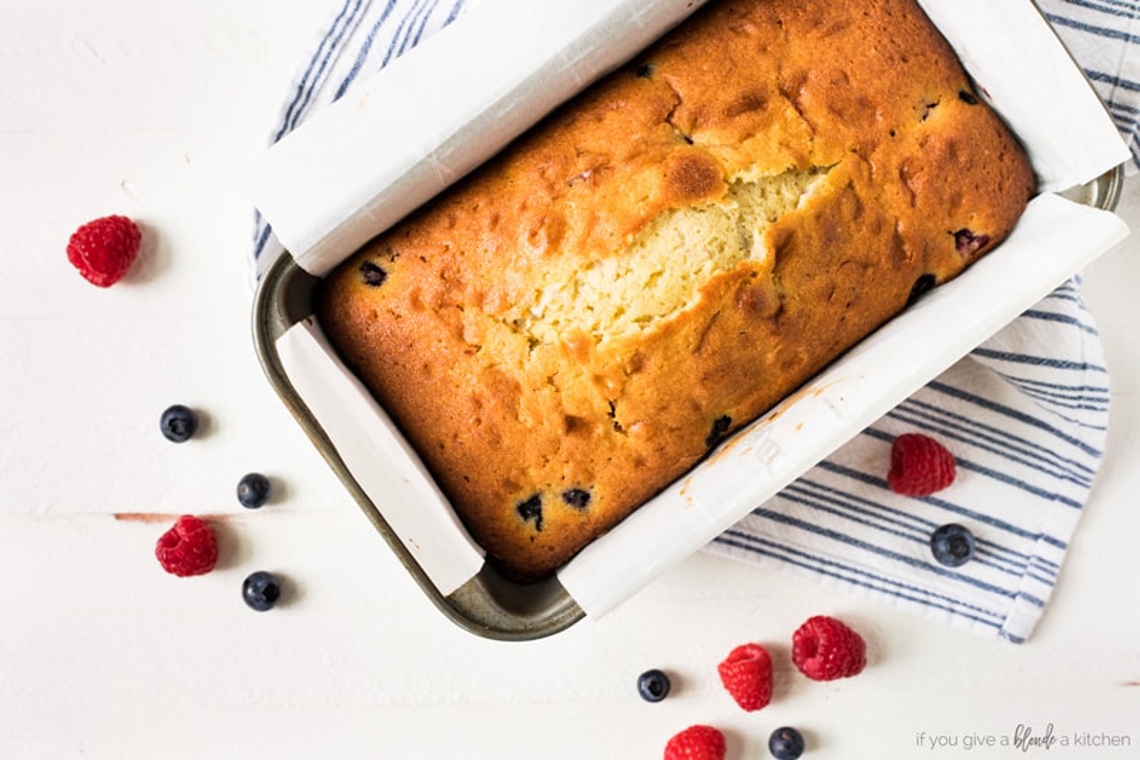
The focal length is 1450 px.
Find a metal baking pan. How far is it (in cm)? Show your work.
Location: (488, 588)
Opposite edges: (345, 481), (1115, 203)
Apparent size = sqrt((1115 - 345)^2 + (481 - 203)^2) = 819 px
True size ≈ 22.8 cm
Distance from the camera = focal length * true size / apparent size = 1450 * 22.8 / 819 = 40.4 cm
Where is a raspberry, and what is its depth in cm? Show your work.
Location: (828, 649)
Opposite edges: (793, 638), (865, 662)
Apparent size = sqrt((865 - 793)^2 + (662 - 638)^2) = 76 px
True size ≈ 2.5 cm
Distance from the camera = focal length * true size / apparent size = 1450 * 2.5 / 76 = 47.7 cm
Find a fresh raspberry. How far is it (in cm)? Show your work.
Location: (104, 248)
Opposite edges: (77, 268), (137, 226)
Apparent size = sqrt((137 - 77)^2 + (268 - 226)^2) = 73 px
True size ≈ 2.4 cm
Distance from the camera = focal length * true size / apparent size = 1450 * 2.4 / 73 = 47.7 cm
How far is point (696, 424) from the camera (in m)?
0.415
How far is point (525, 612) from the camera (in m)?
0.410
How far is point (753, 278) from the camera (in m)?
0.405
